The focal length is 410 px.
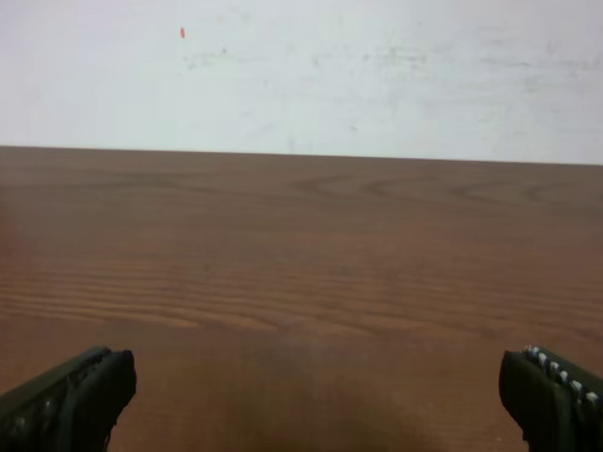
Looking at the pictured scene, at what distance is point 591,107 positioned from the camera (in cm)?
54.3

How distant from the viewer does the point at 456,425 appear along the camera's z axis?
0.255 metres

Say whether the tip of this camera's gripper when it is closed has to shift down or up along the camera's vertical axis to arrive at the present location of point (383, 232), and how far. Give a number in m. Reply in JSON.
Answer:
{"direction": "up", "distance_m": 0.026}

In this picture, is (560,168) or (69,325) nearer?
(69,325)

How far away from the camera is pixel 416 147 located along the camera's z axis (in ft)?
1.953

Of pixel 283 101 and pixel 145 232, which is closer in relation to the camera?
pixel 145 232

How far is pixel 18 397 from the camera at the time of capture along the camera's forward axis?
70 mm

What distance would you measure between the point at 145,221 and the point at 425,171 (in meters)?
0.372

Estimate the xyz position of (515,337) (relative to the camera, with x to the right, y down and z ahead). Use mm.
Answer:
(170, 88, 314)

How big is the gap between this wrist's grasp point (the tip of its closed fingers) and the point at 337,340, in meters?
0.228

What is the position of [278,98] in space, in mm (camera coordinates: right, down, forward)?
(-32, -179, 576)

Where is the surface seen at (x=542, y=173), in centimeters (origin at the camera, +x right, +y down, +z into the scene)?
(34.4, -7.5, 56.4)

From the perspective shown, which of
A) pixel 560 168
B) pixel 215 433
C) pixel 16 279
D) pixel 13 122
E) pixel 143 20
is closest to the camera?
pixel 215 433

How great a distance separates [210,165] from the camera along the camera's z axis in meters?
0.591

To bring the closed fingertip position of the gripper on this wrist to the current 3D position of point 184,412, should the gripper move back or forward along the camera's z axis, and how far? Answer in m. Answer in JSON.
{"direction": "forward", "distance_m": 0.172}

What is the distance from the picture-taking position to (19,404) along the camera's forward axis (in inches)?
2.66

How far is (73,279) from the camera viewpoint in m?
0.381

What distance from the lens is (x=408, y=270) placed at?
1.265 feet

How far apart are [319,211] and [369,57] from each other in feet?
0.740

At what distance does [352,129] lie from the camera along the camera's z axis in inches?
23.22

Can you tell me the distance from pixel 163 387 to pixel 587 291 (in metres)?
0.366

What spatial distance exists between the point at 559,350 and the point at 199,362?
0.894 ft

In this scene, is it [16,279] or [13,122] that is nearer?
[16,279]

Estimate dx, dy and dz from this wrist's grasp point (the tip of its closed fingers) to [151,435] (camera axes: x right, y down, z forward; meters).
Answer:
(-0.096, 0.095, 0.159)

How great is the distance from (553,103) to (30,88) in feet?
2.427

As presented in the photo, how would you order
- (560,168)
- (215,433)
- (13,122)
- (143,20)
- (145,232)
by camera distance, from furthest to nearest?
1. (13,122)
2. (560,168)
3. (143,20)
4. (145,232)
5. (215,433)

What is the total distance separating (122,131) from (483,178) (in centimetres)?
52.8
